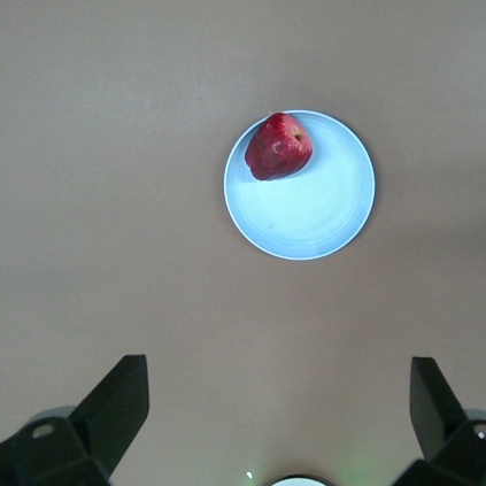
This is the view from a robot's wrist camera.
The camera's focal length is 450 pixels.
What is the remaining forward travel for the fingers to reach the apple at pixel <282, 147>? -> 0.367 m
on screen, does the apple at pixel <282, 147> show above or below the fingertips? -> above
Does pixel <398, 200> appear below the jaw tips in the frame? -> no
